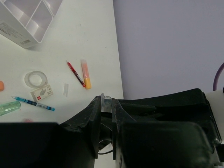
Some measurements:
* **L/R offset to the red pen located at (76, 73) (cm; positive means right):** -12.9
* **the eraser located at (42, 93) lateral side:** left
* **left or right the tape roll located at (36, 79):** left
